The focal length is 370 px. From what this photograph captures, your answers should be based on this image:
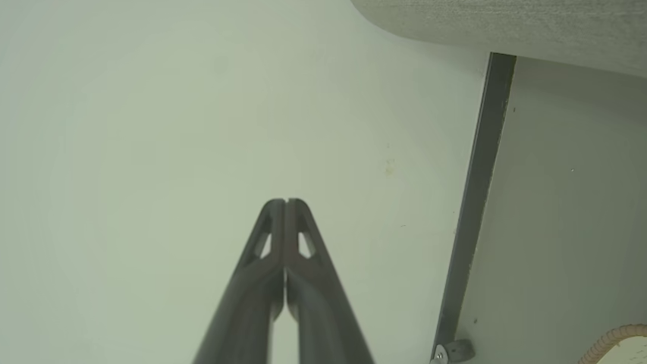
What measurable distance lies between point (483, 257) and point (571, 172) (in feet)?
0.95

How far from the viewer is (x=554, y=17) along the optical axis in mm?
189

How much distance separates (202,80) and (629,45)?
0.51m

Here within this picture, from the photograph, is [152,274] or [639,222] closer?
[639,222]

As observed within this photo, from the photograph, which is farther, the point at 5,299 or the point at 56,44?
the point at 5,299

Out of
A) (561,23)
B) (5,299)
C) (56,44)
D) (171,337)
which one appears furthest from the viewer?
(171,337)

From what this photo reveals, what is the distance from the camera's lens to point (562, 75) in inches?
23.19

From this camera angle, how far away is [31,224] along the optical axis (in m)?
0.56

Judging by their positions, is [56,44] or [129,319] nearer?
[56,44]

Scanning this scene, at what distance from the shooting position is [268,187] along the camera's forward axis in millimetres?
658

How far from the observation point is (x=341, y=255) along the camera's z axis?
0.76 meters

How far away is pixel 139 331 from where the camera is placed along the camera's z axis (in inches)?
27.88

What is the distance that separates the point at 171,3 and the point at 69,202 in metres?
0.35

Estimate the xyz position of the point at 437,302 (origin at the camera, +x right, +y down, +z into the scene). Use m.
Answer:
(0.268, 0.289, 0.894)

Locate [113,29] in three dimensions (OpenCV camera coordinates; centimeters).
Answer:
(-28.4, -20.7, 49.4)

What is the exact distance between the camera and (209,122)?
58.4 cm

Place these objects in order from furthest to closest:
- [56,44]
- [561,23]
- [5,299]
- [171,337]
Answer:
[171,337]
[5,299]
[56,44]
[561,23]

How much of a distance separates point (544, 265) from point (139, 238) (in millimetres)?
703

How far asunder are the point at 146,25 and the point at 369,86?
34.2 centimetres

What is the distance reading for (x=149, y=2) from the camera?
494mm

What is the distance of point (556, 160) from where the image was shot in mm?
615

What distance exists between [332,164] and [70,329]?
0.59 m

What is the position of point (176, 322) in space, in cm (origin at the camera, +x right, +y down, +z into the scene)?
(-29.9, 28.5, 72.5)
